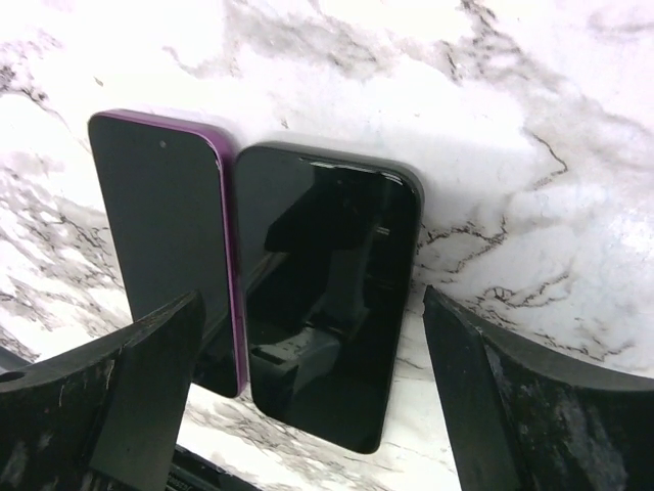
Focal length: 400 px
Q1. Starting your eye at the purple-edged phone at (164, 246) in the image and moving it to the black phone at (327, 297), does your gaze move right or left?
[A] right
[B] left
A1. [A]

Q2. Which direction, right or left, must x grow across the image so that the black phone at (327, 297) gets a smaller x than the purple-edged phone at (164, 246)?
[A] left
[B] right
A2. [A]

